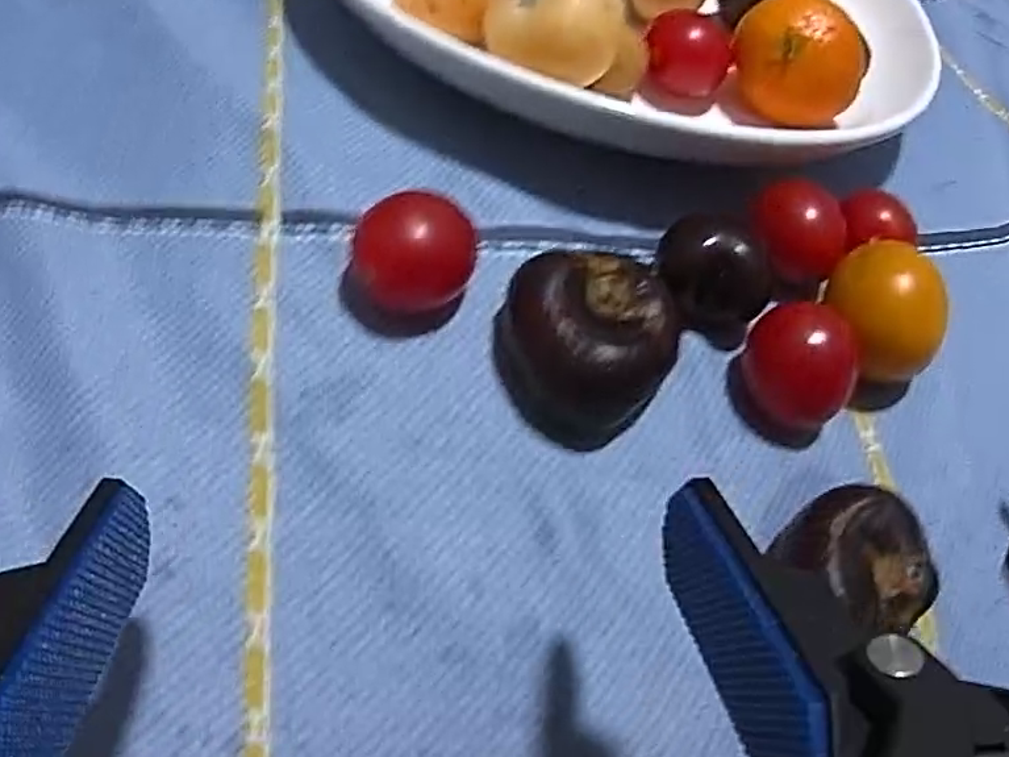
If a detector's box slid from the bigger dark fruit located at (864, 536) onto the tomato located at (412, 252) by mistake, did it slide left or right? left
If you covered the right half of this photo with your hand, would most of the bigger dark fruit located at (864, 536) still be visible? no
